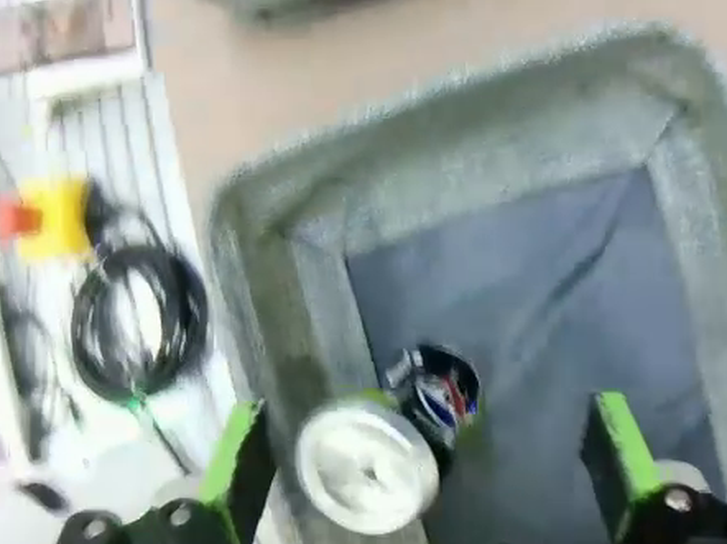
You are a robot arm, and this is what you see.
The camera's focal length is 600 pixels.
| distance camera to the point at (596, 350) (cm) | 26.8 |
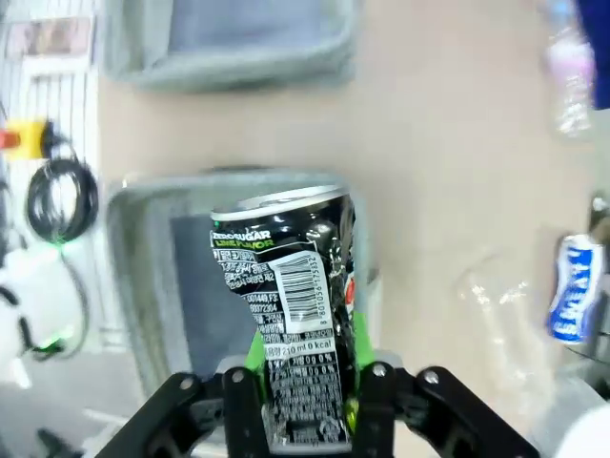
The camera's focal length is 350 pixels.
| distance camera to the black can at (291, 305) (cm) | 10.4 |
